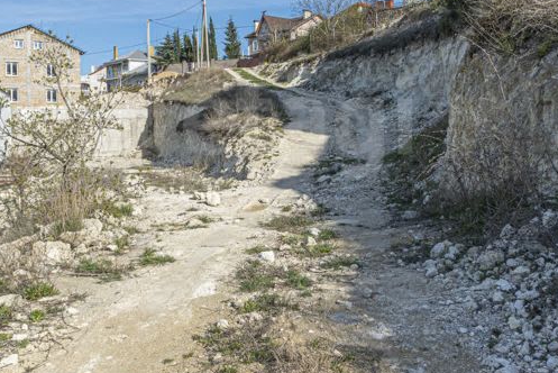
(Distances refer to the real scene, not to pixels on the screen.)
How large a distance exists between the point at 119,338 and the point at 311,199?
356 inches

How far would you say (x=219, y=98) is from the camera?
27.9 m

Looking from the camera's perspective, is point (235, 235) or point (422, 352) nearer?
point (422, 352)

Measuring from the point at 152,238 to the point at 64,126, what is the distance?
3467 mm

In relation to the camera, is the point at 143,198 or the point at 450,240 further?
the point at 143,198

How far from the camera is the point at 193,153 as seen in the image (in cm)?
2817

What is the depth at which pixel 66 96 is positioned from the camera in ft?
42.4

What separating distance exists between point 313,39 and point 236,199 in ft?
88.1

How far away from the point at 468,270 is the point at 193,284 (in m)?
3.74

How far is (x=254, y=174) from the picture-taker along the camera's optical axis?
19229 millimetres

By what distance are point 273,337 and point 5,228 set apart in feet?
29.2

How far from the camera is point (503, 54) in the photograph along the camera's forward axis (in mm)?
10590

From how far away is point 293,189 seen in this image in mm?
16528

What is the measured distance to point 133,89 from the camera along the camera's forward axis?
42716 millimetres

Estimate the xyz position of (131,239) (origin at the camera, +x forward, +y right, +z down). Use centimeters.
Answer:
(1096, -292, 102)

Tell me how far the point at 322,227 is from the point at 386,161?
668 centimetres

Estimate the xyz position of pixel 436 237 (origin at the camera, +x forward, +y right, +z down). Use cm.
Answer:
(899, 264, 83)

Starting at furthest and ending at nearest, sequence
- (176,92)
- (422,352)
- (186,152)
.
1. (176,92)
2. (186,152)
3. (422,352)

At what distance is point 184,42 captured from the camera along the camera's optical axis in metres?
71.8

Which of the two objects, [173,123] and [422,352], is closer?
[422,352]

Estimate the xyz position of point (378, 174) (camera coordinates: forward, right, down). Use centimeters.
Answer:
(1608, 303, -40)

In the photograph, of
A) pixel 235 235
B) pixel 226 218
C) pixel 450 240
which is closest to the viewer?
pixel 450 240

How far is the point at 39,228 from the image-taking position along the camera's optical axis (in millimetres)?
10975
